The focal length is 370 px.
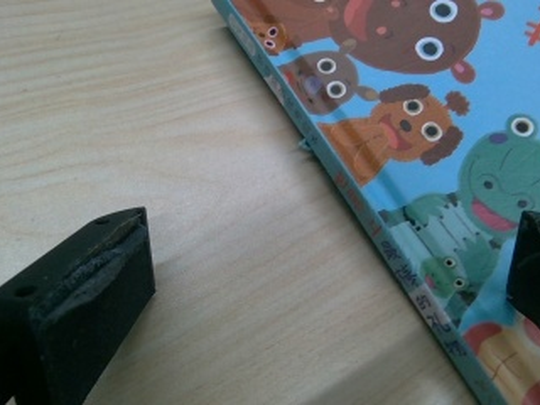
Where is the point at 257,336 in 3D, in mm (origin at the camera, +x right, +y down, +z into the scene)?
(-3, 35, 97)

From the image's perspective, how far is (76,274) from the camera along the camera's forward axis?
0.210ft

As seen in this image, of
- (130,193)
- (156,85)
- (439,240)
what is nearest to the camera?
(439,240)

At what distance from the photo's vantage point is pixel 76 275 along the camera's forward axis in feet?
0.209

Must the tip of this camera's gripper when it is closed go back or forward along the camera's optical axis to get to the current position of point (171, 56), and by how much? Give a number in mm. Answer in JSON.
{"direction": "forward", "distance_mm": 30}

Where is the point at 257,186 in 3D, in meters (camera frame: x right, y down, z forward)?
(-0.004, -0.005, 0.119)

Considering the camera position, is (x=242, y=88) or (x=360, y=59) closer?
(x=360, y=59)

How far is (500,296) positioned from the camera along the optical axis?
85mm

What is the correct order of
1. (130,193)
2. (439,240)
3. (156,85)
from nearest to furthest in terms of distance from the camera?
(439,240) < (130,193) < (156,85)

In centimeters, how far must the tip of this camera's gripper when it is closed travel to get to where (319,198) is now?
1.2

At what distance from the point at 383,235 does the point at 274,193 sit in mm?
40

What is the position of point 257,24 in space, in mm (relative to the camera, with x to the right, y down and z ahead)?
(-4, -66, 135)

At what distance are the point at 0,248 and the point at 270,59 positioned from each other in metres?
0.097

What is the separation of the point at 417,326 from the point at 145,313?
0.075 m

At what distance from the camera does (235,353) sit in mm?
94

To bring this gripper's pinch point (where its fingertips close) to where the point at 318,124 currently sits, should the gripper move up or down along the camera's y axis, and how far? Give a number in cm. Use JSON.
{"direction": "up", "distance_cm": 3.0}

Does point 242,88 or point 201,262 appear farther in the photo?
point 242,88

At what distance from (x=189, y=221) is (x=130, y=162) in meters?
0.028

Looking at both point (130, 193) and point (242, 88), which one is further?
point (242, 88)

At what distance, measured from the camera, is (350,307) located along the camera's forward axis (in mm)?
104

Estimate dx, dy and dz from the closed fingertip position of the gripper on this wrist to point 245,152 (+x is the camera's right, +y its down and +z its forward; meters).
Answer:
(-0.026, -0.024, 0.013)

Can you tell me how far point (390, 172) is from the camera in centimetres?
9.6

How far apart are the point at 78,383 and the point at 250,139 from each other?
0.087 m

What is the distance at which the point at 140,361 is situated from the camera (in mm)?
91

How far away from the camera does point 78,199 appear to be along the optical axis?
11.0cm

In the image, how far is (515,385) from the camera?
3.08 inches

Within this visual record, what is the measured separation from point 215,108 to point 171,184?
3.5 centimetres
